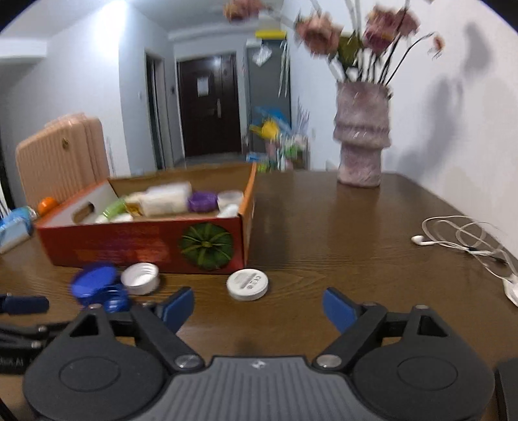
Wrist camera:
The red cardboard box located at [129, 243] sits, compared with the pink vase, to the left in the photo.
With respect to the pink vase, the flat blue lid located at [94, 280] is positioned to the left in the frame.
The flat white lid located at [248, 285] is placed, relative to the pink vase, to the left in this shot.
